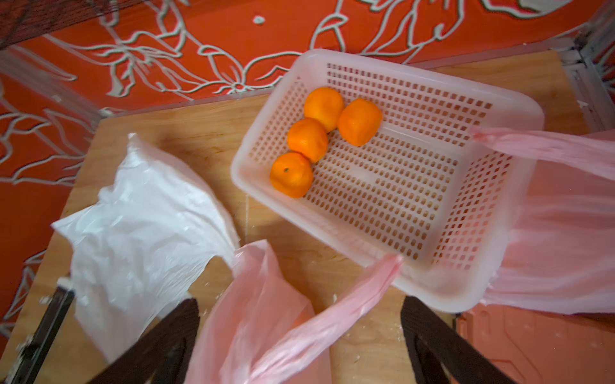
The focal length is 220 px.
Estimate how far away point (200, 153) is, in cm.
51.7
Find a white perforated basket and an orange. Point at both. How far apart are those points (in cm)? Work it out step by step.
White perforated basket: pixel (419, 195), depth ~ 34.9 cm
Orange: pixel (323, 108), depth ~ 37.8 cm
Difference across the image ~ 20.8 cm
Depth difference = 37.8 - 34.9 = 2.9 cm
Straight-line distance = sqrt(difference across the image**2 + depth difference**2) = sqrt(20.8**2 + 2.9**2) = 21.0 cm
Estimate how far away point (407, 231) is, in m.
0.336
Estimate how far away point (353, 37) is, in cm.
42.4
